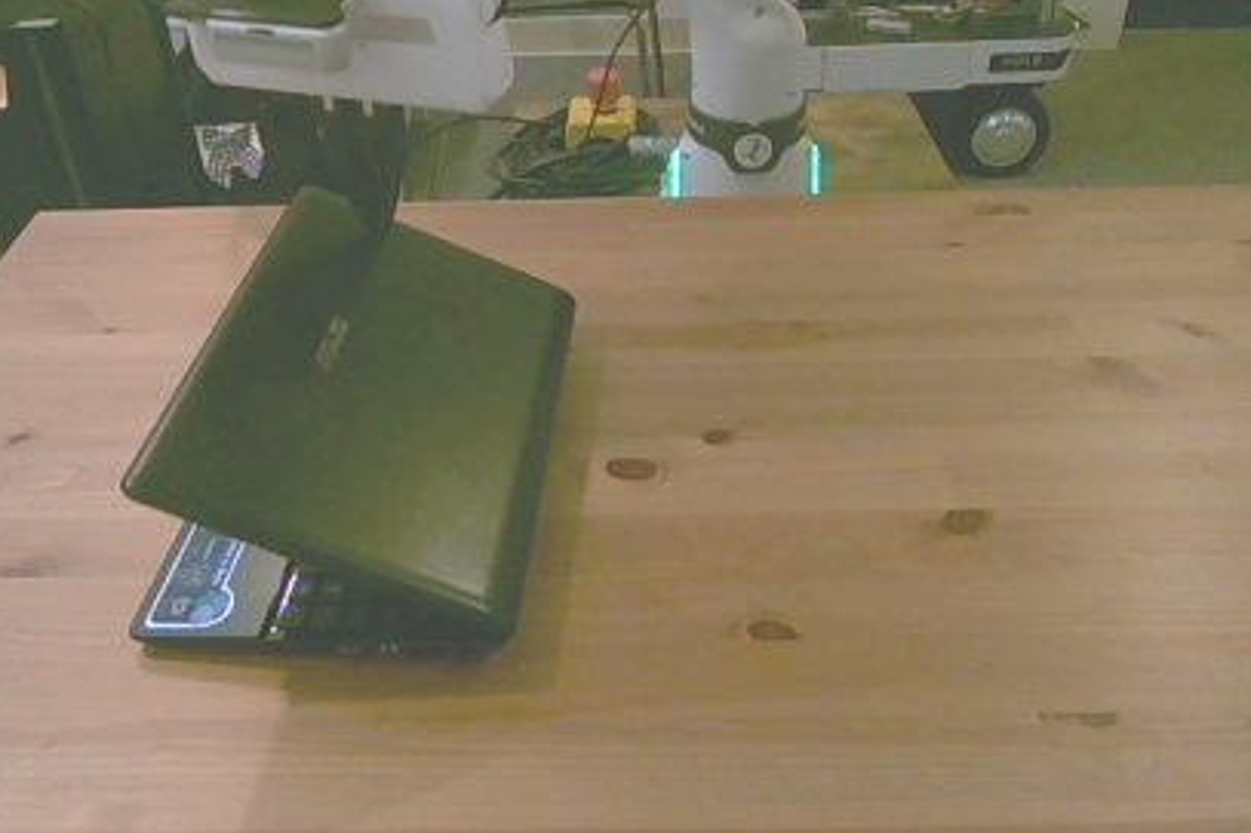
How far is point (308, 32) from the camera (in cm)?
68.6
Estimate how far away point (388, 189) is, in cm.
75.6
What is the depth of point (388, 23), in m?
0.664
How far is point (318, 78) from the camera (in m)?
0.701
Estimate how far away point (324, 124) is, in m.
0.729
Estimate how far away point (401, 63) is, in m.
0.672
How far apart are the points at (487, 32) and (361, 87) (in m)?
0.087
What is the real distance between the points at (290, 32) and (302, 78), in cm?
2.8
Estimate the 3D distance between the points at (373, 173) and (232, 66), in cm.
10.5
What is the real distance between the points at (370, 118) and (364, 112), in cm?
0.5
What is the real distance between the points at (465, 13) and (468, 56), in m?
0.024
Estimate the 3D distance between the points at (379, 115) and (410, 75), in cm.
4.5
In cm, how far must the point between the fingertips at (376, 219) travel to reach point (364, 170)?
4.5
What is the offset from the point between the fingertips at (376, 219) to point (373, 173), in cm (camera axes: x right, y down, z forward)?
0.4, -2.6, -3.7
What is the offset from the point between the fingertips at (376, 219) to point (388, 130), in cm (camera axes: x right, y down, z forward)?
1.4, -5.1, -4.2
